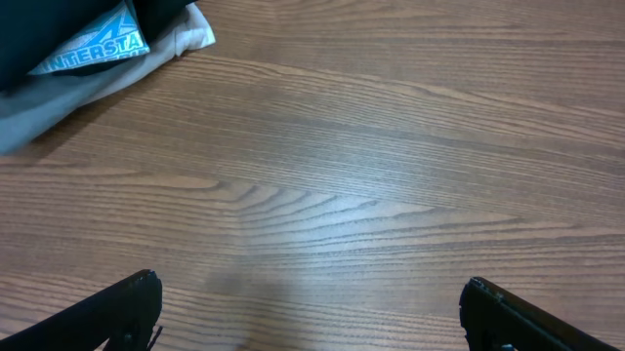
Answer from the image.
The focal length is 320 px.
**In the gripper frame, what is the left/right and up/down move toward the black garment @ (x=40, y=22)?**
21.5cm left and 7.2cm up.

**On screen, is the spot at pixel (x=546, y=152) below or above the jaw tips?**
Above.

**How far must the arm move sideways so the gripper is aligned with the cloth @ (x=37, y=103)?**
26.7cm left.

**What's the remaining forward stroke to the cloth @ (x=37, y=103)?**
23.2cm.

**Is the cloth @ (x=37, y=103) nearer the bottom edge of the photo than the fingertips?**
No.

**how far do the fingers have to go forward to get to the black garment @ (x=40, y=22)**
20.4cm.

